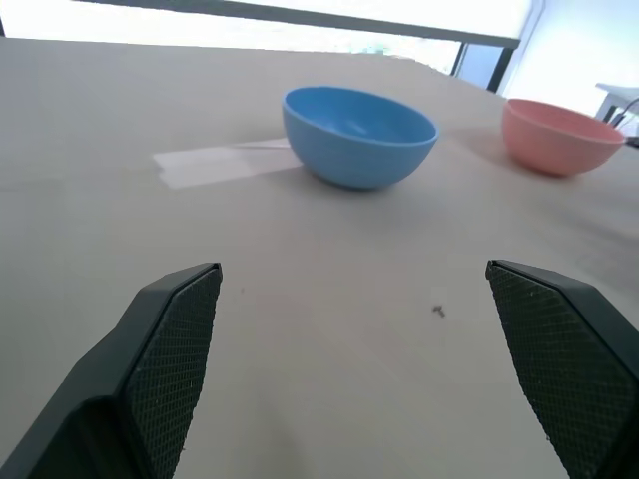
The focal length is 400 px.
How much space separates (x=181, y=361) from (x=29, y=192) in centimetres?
26.2

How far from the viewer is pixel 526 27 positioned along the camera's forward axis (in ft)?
4.625

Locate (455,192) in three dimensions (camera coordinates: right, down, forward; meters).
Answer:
(0.129, -0.047, 0.371)

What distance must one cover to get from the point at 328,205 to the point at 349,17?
0.840m

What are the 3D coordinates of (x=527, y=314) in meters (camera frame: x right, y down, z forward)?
(0.045, 0.016, 0.085)

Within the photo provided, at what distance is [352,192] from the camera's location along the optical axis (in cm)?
33.5

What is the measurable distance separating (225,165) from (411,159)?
0.516ft

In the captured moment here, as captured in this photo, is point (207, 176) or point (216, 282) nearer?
point (216, 282)

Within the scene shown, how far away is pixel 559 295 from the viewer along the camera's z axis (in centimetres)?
7.4

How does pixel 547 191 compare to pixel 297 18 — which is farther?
pixel 297 18

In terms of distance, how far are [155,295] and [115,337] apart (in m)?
0.012

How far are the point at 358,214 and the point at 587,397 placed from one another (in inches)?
9.71

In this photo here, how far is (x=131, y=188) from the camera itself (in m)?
0.289

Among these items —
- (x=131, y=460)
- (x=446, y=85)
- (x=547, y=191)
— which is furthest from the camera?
(x=446, y=85)

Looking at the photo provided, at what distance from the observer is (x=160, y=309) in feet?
0.234

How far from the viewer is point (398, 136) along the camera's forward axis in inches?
14.83

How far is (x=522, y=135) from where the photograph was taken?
0.434 metres

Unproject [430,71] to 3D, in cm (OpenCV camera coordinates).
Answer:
(24.4, -37.5, 85.5)

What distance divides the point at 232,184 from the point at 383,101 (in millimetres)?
178

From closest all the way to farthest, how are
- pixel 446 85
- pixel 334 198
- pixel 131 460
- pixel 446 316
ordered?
pixel 131 460 < pixel 446 316 < pixel 334 198 < pixel 446 85

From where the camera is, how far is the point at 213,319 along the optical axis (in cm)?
9.6

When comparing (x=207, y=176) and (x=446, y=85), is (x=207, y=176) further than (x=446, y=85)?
No

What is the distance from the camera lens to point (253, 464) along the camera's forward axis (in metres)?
0.136
